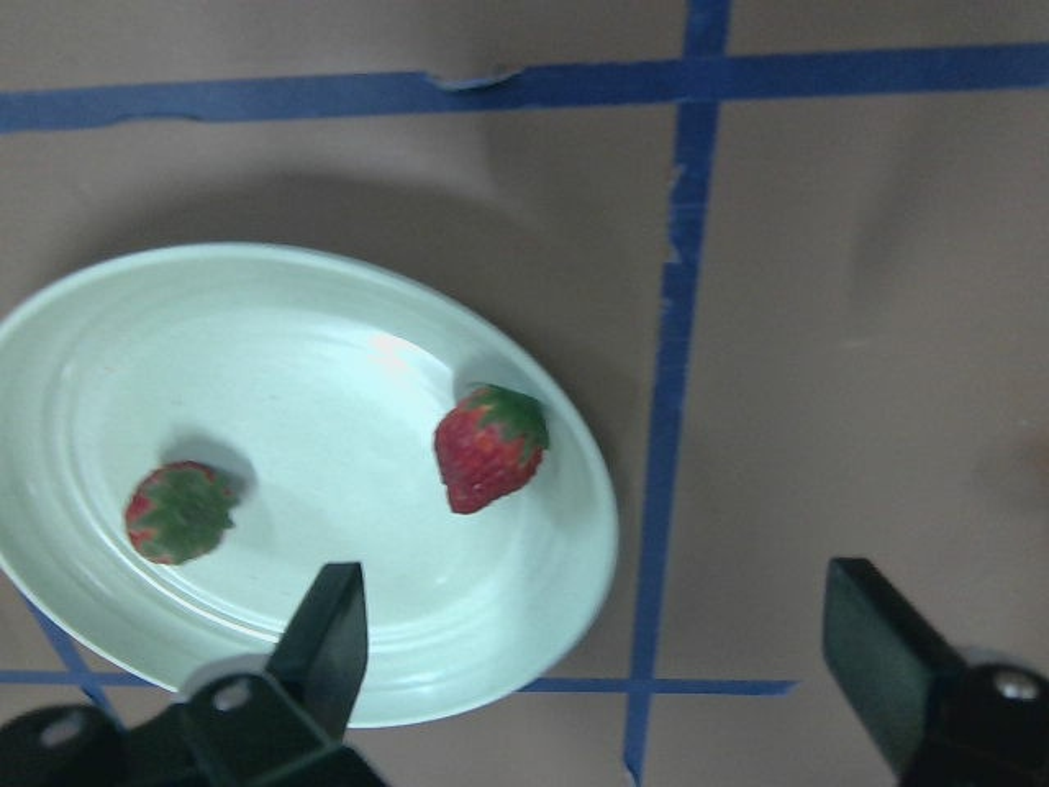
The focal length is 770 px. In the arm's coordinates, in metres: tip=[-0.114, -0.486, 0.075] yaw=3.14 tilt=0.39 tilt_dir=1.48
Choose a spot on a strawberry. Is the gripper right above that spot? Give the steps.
Strawberry: at (489, 443)
Where the gripper would land: (590, 426)
Gap right in the picture ≈ -0.028 m
Gap up in the picture ≈ -0.008 m
Picture right, in the arm's axes = (cos(yaw), sin(yaw)) = (cos(3.14), sin(3.14)) = (-1.000, 0.002)
Picture up, in the arm's axes = (-sin(yaw), cos(yaw)) = (-0.002, -1.000)
Move = gap right · picture right + gap up · picture up = -0.028 · (-1.000, 0.002) + (-0.008) · (-0.002, -1.000) = (0.028, 0.008) m
New position = tip + move = (-0.114, -0.486) + (0.028, 0.008) = (-0.086, -0.478) m
Length of the move = √(0.028² + 0.008²) = 0.029 m
Lined up (within 0.02 m)? 0.029 ≥ 0.02, so no
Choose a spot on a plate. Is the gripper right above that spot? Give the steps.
Plate: at (304, 369)
Where the gripper would land: (590, 426)
Gap right in the picture ≈ -0.082 m
Gap up in the picture ≈ 0.005 m
Picture right, in the arm's axes = (cos(yaw), sin(yaw)) = (cos(3.14), sin(3.14)) = (-1.000, 0.002)
Picture up, in the arm's axes = (-sin(yaw), cos(yaw)) = (-0.002, -1.000)
Move = gap right · picture right + gap up · picture up = -0.082 · (-1.000, 0.002) + 0.005 · (-0.002, -1.000) = (0.082, -0.005) m
New position = tip + move = (-0.114, -0.486) + (0.082, -0.005) = (-0.032, -0.491) m
Length of the move = √(0.082² + (-0.005)²) = 0.082 m
Lined up (within 0.02 m)? 0.082 ≥ 0.02, so no
